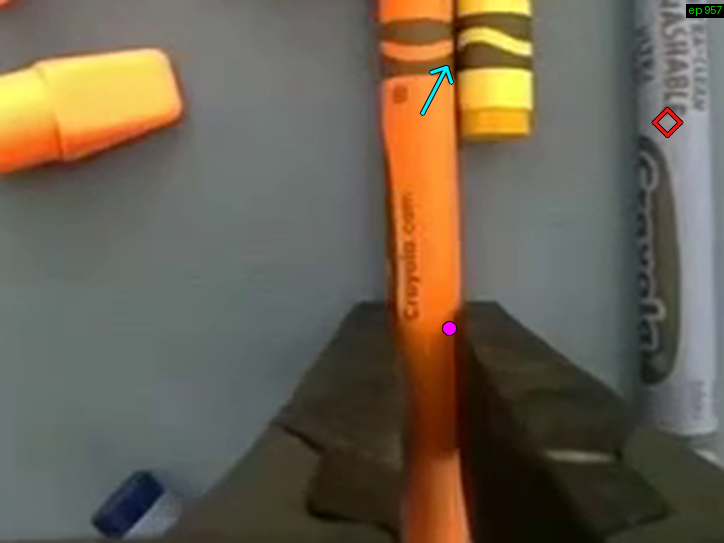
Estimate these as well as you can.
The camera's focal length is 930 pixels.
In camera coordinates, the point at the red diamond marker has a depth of 11cm.
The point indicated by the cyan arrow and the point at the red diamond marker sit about 3cm from each other.
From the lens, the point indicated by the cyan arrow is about 10cm away.
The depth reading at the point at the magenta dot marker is 11cm.
